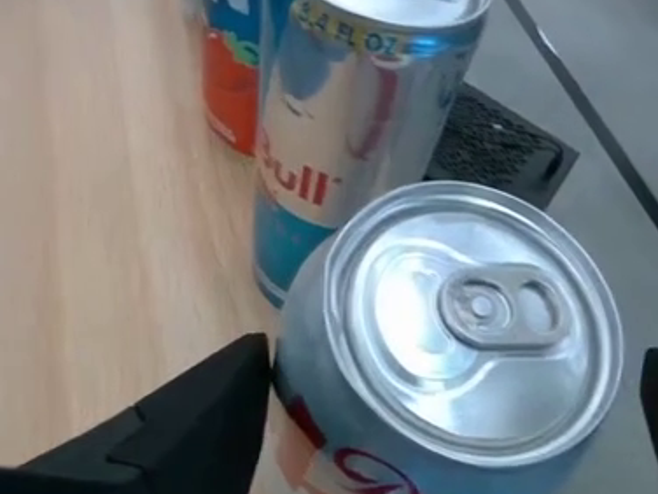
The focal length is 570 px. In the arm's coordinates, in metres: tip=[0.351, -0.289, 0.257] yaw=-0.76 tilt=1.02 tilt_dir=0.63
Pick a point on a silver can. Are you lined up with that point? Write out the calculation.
Silver can: at (441, 381)
Spot straight below the gripper: (468, 374)
Offset right in the image ≈ -0.011 m
Offset up in the image ≈ -0.012 m
Image right, in the arm's axes = (cos(yaw), sin(yaw)) = (cos(-0.76), sin(-0.76)) = (0.725, -0.689)
Image up, in the arm's axes = (-sin(yaw), cos(yaw)) = (0.689, 0.725)
Move = offset right * image right + offset up * image up = -0.011 * (0.725, -0.689) + (-0.012) * (0.689, 0.725) = (-0.016, -0.001) m
Target = tip + move = (0.351, -0.289) + (-0.016, -0.001) = (0.335, -0.290) m
Distance to move = sqrt((-0.016)^2 + (-0.001)^2) = 0.016 m
Lined up (within 0.02 m)? 0.016 < 0.02, so yes
